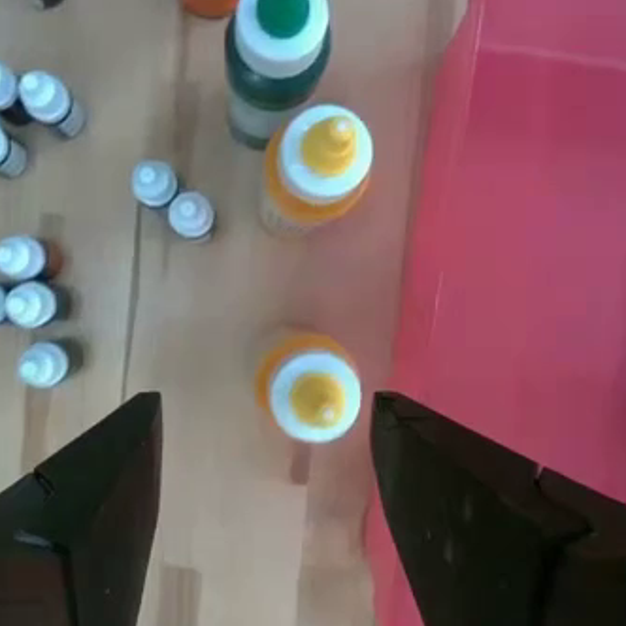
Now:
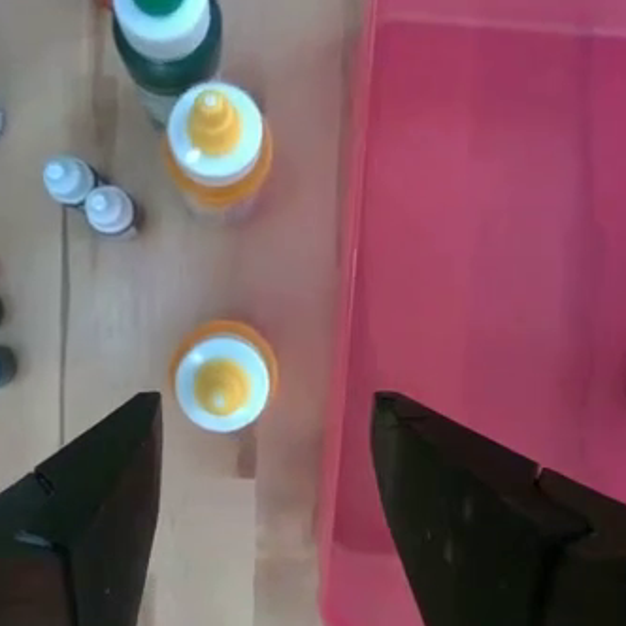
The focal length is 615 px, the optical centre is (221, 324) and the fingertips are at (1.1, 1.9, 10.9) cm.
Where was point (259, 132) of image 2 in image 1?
[369, 157]
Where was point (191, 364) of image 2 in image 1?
[288, 376]
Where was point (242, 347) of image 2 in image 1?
[337, 363]
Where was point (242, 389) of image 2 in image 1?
[340, 403]
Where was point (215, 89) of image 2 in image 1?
[343, 115]
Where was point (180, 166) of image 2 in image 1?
[284, 183]
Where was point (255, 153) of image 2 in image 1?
[363, 177]
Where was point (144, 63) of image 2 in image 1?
[254, 79]
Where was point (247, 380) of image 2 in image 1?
[343, 395]
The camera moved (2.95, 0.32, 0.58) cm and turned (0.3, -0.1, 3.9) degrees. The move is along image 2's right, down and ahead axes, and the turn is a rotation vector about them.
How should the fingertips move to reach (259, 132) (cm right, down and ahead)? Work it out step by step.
Same point in image 1: (369, 157)
Lens distortion: small
Without the rotation = (369, 157) rotated by (-0.3, 0.1, -3.9) degrees = (358, 151)
Shift in x = 358 - 259 = 99 px
Pixels from centre = 358 - 221 = 137 px
Depth = (focal length * move right - pixels from centre * move ahead) / shift = (615 * 2.95 - 137 * 0.58) / 99 = (1814.25 - 79.46) / 99 = 1734.79 / 99 = 17.5 cm
Right of the camera = (x - centre x) * depth / focal length = (259 - 221) * 17.5 / 615 = 1.1 cm
Down from the camera = (y - centre y) * depth / focal length = (132 - 324) * 17.5 / 615 = -5.5 cm
Offset = (right, down, depth) - fingertips = (1.1, -5.5, 17.5) - (1.1, 1.9, 10.9) = (0.0, -7.4, 6.6) cm
Would closing now pinch that exact spot? no
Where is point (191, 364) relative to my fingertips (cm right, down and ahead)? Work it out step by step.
Same point in image 1: (288, 376)
Lens distortion: small
Without the rotation = (288, 376) rotated by (-0.3, 0.1, -3.9) degrees = (293, 375)
Shift in x = 293 - 191 = 102 px
Pixels from centre = 293 - 221 = 72 px
Depth = (focal length * move right - pixels from centre * move ahead) / shift = (615 * 2.95 - 72 * 0.58) / 102 = (1814.25 - 41.76) / 102 = 1772.49 / 102 = 17.4 cm
Right of the camera = (x - centre x) * depth / focal length = (191 - 221) * 17.4 / 615 = -0.8 cm
Down from the camera = (y - centre y) * depth / focal length = (364 - 324) * 17.4 / 615 = 1.1 cm
Offset = (right, down, depth) - fingertips = (-0.8, 1.1, 17.4) - (1.1, 1.9, 10.9) = (-1.9, -0.8, 6.5) cm
Would closing now pinch that exact spot? no
